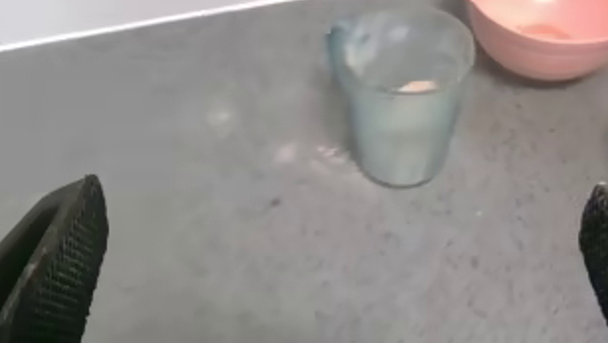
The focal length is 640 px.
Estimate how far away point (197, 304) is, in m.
0.448
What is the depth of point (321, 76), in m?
0.556
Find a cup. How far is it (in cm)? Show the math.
Location: (403, 50)
Edges: (391, 11), (432, 174)
Apparent span = √((432 - 391)² + (174 - 11)²) = 168 px
Real span ≈ 11.8 cm
Depth = focal length × real span / apparent span = 640 × 11.8 / 168 = 45.0 cm
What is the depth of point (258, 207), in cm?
48.9
